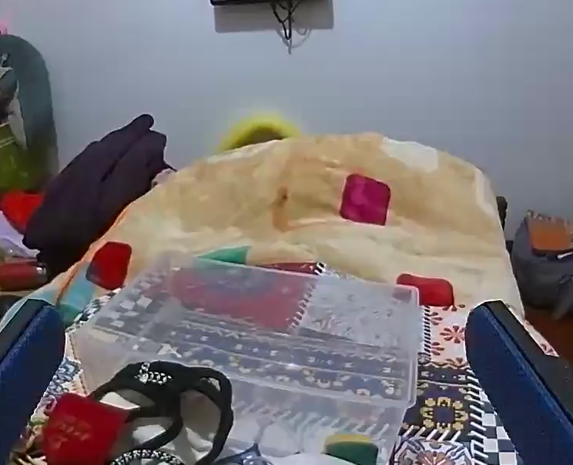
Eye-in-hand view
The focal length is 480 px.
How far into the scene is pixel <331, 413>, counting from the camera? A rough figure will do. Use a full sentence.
Seen from the camera, pixel <331, 413> lies at a depth of 12 inches.
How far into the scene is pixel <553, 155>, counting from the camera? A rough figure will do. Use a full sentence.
Seen from the camera, pixel <553, 155> lies at a depth of 59 inches.
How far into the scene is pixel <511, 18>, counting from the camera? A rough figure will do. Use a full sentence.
Seen from the camera, pixel <511, 18> lies at a depth of 53 inches.
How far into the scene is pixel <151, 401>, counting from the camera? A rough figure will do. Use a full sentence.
Seen from the camera, pixel <151, 401> lies at a depth of 12 inches.
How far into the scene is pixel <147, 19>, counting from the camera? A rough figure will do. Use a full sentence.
Seen from the camera, pixel <147, 19> lies at a depth of 61 inches.
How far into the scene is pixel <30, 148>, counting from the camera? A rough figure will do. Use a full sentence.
Seen from the camera, pixel <30, 148> lies at a depth of 66 inches.
